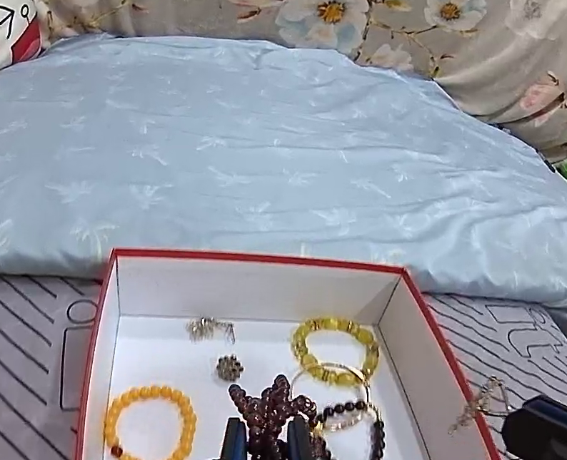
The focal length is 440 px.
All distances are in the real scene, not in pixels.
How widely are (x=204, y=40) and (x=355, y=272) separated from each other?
84.2 cm

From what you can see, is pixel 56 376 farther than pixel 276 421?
Yes

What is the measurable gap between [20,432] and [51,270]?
14.3 centimetres

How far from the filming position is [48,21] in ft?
2.830

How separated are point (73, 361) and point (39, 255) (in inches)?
3.86

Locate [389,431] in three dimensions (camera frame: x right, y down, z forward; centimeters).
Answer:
(7.8, 14.2, 28.5)

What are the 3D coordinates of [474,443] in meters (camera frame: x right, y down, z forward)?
(0.121, 0.126, 0.230)

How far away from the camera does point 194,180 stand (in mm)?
454

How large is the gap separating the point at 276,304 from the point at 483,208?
397 mm

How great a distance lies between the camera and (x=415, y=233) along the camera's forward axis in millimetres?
465

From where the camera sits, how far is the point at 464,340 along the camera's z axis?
0.386 m

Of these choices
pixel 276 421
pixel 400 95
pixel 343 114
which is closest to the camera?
pixel 276 421

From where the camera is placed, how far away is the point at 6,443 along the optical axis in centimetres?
20.9

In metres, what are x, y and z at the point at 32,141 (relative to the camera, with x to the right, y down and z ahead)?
(-0.297, -0.120, 0.464)

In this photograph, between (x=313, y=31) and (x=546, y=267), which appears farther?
(x=313, y=31)

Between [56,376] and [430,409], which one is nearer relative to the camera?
[56,376]

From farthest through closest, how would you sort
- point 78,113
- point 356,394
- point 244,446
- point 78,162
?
point 78,113 > point 78,162 > point 356,394 > point 244,446

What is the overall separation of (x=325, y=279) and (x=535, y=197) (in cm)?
61.7

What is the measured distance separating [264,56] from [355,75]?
0.222 m

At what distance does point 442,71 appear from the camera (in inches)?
44.32

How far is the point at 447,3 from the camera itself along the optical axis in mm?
987

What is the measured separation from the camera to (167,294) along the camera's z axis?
32.4 cm

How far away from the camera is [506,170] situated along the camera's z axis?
836 mm
